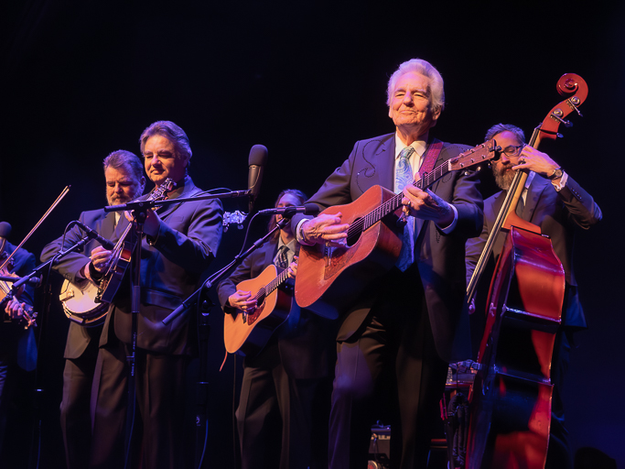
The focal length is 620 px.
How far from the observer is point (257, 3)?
230 inches

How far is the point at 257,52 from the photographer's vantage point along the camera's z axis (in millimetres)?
5807

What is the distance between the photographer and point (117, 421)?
3.43 m

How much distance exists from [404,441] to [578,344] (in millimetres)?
2933

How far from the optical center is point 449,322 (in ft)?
7.26

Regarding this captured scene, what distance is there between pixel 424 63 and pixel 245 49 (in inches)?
138

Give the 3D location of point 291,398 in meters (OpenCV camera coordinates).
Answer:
(-0.13, 1.01, 3.79)

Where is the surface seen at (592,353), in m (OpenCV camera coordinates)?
(2.08, 0.88, 4.70)

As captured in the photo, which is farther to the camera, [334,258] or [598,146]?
[598,146]

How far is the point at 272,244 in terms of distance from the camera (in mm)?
4417

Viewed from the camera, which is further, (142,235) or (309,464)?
(309,464)

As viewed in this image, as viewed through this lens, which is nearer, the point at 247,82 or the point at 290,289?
the point at 290,289

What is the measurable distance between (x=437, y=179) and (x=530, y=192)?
152 centimetres

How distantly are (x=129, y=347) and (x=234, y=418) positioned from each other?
1.19m

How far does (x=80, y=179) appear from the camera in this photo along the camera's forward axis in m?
5.94

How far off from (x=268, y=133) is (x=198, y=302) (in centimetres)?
257

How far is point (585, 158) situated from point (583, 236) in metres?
0.60

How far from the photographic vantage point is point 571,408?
4.66 m

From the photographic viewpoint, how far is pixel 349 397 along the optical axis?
224 centimetres

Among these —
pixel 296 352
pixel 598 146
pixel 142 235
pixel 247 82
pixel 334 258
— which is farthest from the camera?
pixel 247 82

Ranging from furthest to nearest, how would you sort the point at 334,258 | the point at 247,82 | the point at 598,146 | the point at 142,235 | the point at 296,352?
the point at 247,82 → the point at 598,146 → the point at 296,352 → the point at 142,235 → the point at 334,258

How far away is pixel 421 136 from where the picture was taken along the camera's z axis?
2593mm

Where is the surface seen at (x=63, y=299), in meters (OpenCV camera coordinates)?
(-1.63, 0.43, 3.97)
